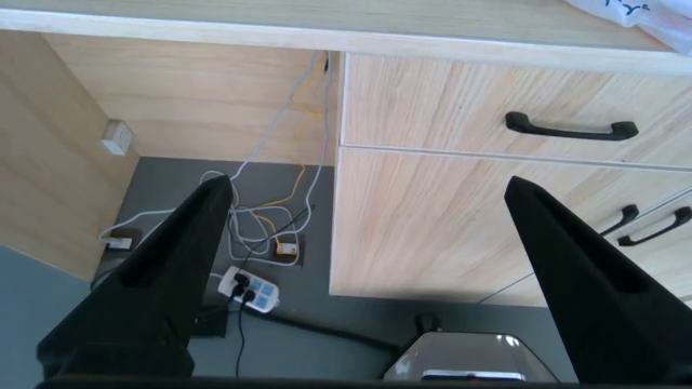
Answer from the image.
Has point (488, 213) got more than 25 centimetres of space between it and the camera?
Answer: Yes
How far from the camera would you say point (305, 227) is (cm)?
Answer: Somewhere near 111.5 centimetres.
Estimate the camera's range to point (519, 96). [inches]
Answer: 12.7 inches, roughly.
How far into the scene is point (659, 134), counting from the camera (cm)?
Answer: Approximately 36.2 centimetres.
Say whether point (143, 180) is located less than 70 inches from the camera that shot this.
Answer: Yes
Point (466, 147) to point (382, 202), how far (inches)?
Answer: Somewhere around 6.0 inches.
